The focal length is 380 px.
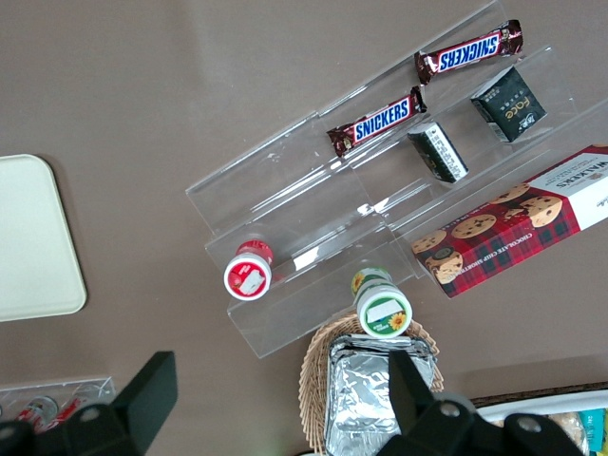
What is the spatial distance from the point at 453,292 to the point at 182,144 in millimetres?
419

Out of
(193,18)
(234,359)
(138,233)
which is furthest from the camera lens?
(234,359)

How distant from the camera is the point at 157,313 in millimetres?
621

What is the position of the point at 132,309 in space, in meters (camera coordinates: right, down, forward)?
(-0.290, 0.138, 0.619)

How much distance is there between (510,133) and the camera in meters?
0.451

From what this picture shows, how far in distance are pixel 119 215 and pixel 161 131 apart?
0.478 ft

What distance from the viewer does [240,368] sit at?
648 millimetres

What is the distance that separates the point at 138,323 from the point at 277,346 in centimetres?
27.7

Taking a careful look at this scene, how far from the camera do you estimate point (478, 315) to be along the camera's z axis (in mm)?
626

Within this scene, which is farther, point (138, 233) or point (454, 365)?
point (454, 365)

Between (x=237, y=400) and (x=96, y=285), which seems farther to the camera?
(x=237, y=400)

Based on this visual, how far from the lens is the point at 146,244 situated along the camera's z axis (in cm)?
59.2

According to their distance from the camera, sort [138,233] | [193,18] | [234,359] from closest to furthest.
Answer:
[193,18]
[138,233]
[234,359]

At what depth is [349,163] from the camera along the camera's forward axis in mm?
566

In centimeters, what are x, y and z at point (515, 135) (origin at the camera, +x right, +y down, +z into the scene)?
(24.5, -10.7, 45.3)

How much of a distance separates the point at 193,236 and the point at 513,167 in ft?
1.639

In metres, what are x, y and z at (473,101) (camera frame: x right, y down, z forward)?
(0.205, -0.155, 0.473)

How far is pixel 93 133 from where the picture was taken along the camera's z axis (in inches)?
21.67

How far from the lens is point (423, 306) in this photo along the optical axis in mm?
622

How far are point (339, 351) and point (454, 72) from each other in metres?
0.434

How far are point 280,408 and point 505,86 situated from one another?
603 millimetres

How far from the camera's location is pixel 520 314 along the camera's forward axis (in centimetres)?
62.8

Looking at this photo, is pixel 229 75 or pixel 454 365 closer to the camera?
pixel 229 75
